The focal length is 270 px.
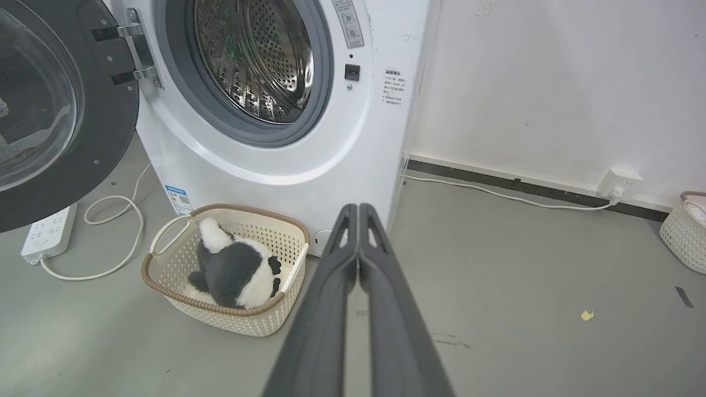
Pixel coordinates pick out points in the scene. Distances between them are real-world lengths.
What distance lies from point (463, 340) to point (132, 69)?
85.3 cm

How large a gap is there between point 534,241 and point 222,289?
0.857 metres

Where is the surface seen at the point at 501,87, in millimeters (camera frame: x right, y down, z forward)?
(454, -327, 807)

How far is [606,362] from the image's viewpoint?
540 millimetres

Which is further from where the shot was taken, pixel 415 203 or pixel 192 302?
pixel 415 203

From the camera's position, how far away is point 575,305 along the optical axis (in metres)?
0.644

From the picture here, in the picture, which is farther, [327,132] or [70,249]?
[70,249]

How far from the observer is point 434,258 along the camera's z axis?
74.9 cm

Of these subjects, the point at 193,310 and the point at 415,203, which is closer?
the point at 193,310

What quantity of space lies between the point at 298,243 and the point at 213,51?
46.3 cm

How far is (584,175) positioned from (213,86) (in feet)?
3.705

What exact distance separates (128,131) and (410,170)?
0.864m

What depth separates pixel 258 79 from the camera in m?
0.739

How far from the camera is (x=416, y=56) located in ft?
1.154

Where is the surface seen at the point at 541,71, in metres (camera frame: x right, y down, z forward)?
(0.542, -0.355, 0.751)

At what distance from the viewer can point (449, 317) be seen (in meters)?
0.616

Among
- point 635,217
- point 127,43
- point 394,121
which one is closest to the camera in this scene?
point 394,121

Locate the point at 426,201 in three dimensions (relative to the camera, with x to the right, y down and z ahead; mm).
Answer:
(262, 19, 940)

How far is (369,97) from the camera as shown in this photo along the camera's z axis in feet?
1.361

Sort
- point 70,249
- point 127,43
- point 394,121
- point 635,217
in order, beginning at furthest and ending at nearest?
1. point 635,217
2. point 70,249
3. point 127,43
4. point 394,121

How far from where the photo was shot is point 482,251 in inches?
30.42

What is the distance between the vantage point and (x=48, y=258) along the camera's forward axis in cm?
68.3

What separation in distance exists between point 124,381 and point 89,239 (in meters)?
0.468
